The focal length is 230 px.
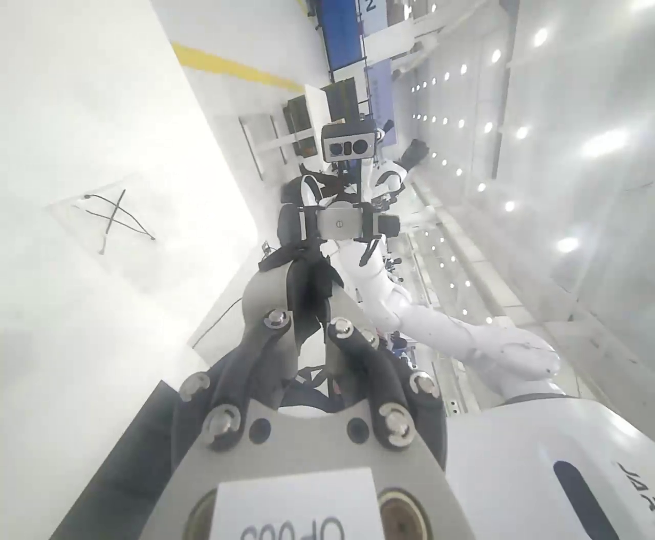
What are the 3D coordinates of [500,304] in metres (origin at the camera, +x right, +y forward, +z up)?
(3.807, 4.694, -0.744)

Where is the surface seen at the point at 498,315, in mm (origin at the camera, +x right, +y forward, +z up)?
(3830, 4762, -979)

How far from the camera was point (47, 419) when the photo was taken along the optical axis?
230mm

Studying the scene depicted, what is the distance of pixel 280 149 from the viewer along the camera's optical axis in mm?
2519

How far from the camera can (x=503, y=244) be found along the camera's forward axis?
4.835m

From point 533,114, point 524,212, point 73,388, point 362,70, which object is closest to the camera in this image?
point 73,388

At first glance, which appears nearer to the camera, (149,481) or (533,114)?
(149,481)

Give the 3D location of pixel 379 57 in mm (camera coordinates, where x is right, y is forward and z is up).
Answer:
(1392, 4937, 4561)

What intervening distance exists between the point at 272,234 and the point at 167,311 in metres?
1.795

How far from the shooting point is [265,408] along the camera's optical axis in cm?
6.6

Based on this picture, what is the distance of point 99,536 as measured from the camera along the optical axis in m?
0.473

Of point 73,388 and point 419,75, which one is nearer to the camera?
point 73,388

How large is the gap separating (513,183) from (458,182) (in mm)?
1473

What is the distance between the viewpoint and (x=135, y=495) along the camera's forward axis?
1.763 feet

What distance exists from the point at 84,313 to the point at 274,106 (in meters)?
2.859

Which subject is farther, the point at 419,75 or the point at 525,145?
the point at 419,75

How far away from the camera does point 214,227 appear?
1.615 feet

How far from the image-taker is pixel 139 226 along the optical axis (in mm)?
342

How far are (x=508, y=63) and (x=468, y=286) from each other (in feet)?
13.663

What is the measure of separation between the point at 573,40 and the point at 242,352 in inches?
219.87

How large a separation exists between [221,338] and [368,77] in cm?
627.6

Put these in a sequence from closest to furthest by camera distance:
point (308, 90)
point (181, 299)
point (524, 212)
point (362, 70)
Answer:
point (181, 299) < point (308, 90) < point (524, 212) < point (362, 70)

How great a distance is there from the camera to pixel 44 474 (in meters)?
0.223
